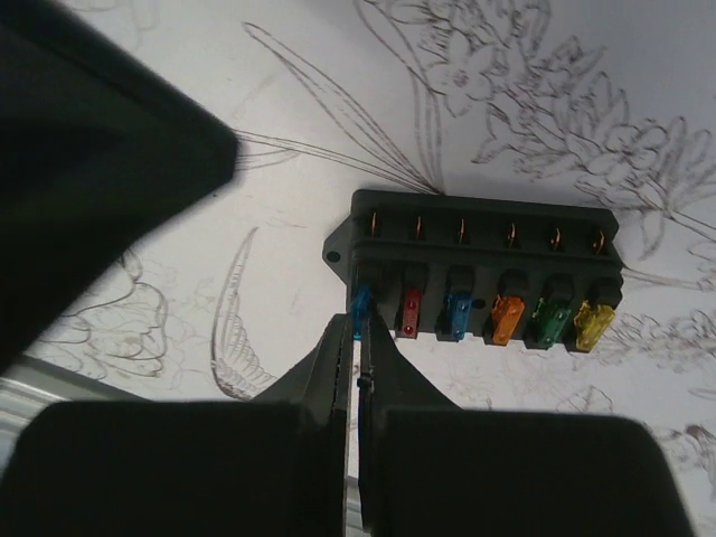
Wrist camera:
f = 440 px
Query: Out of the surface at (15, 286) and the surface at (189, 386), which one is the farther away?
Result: the surface at (189, 386)
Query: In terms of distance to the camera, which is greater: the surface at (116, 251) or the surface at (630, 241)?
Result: the surface at (630, 241)
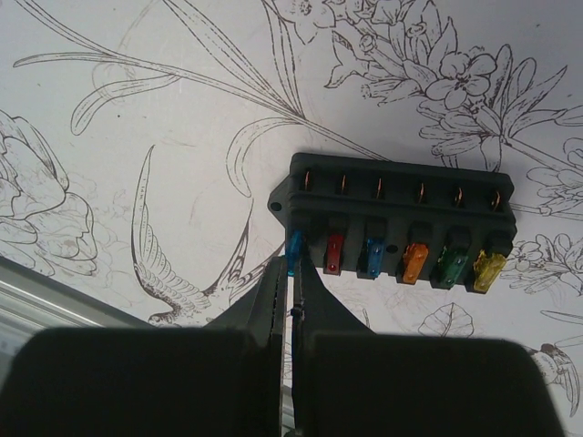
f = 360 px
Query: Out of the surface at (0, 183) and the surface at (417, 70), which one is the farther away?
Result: the surface at (0, 183)
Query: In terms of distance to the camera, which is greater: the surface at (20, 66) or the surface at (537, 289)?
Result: the surface at (537, 289)
